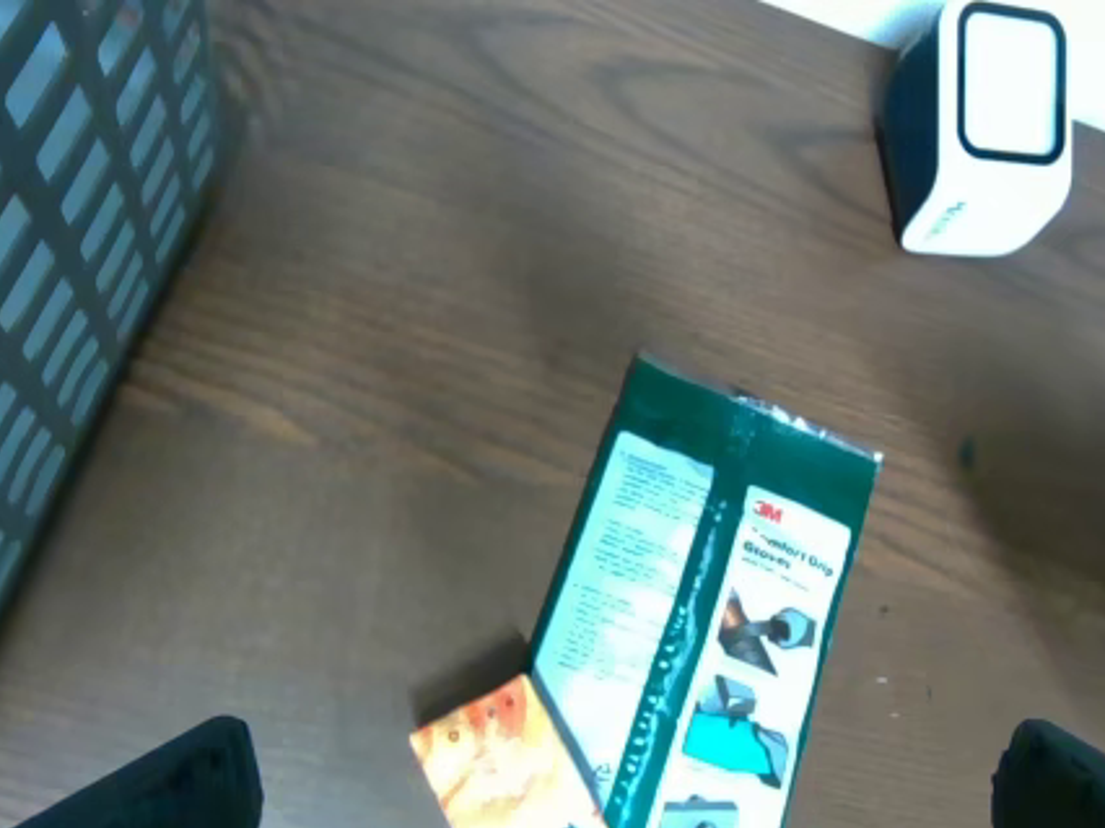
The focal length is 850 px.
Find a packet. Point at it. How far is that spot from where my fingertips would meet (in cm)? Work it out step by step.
Where the fingertips would meet: at (614, 768), depth: about 9.5 cm
Packet: at (699, 585), depth: about 40.2 cm
Ahead = object depth - fingertip depth = 40.2 - 9.5 = 30.7 cm
Right of the fingertips: about 3.7 cm
Down from the fingertips: about 2.1 cm
Straight-line distance = sqrt(ahead^2 + right^2 + down^2) = sqrt(30.7^2 + 3.7^2 + 2.1^2) = 31.0 cm
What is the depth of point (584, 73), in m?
0.482
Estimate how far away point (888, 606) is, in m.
0.436
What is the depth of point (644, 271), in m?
0.454
